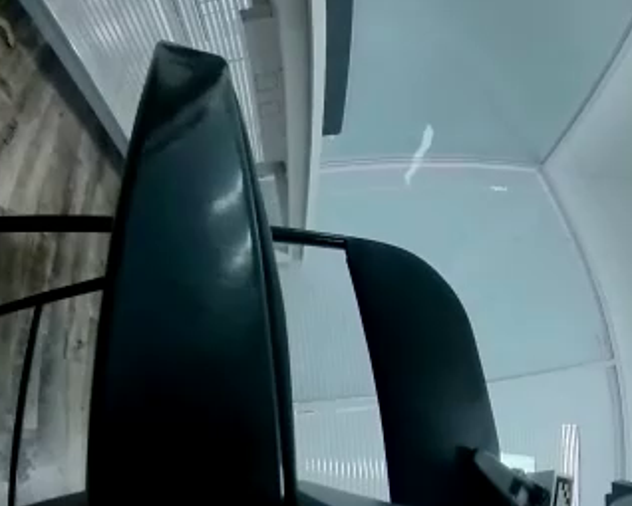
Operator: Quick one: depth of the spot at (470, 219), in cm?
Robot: 162.2
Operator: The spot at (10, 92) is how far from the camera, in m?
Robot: 0.529
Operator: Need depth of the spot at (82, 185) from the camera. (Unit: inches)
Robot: 33.3
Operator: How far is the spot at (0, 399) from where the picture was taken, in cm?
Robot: 32.7
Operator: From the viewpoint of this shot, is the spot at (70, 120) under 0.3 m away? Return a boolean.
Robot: False
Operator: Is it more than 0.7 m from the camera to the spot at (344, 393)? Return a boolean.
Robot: True
